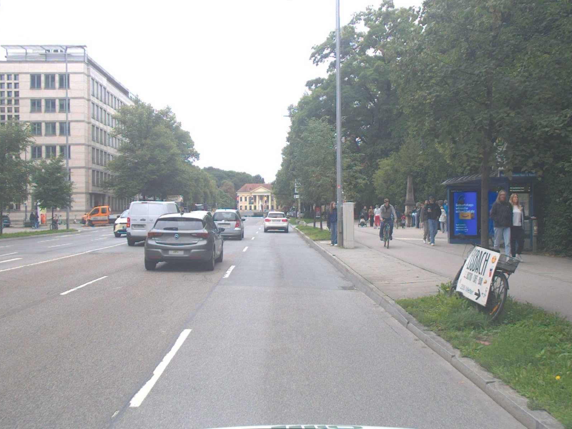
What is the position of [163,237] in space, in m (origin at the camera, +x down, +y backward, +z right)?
(0.52, -13.99, -2.97)

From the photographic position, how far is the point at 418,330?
763cm

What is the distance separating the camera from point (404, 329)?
7807 millimetres

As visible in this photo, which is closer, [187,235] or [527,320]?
[527,320]

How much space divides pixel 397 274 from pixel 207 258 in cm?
462

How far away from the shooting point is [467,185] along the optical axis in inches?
914

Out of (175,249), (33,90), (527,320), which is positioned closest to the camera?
(527,320)

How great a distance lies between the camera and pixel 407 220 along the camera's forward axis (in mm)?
48114

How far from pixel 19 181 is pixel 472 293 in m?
33.7

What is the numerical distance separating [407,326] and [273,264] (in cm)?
862

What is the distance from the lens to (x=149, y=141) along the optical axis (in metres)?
78.8

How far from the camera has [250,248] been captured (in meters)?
22.9

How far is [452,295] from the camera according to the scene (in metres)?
8.35

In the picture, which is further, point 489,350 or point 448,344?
point 448,344

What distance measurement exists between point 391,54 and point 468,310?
11.9ft

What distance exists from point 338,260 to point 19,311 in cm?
1016

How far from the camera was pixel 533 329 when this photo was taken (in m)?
6.44

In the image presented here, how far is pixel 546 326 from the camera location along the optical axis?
6913 millimetres

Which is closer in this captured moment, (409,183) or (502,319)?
(502,319)

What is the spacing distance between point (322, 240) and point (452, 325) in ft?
61.5

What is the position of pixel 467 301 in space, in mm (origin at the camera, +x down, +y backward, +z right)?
(1177, -8170, 2567)

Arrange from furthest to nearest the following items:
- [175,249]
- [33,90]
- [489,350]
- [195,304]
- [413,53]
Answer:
[33,90], [175,249], [195,304], [413,53], [489,350]

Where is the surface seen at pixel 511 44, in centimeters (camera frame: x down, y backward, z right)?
(-201, -712, 279)
